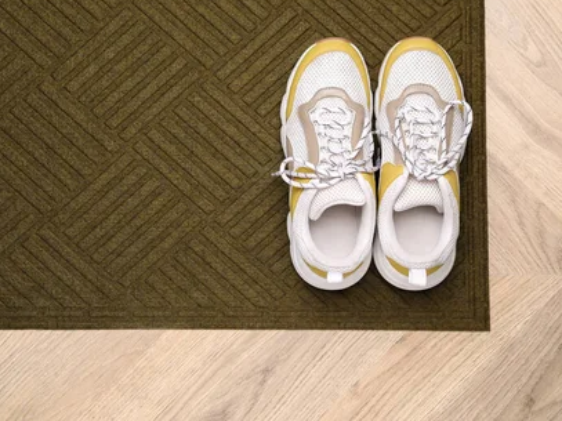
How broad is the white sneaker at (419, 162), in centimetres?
8.1
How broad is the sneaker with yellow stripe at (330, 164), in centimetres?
9.9
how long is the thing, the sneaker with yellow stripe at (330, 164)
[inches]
10.7
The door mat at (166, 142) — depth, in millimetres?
1236
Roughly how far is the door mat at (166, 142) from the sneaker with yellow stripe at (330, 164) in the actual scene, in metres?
0.186
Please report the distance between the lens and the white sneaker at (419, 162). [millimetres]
1187
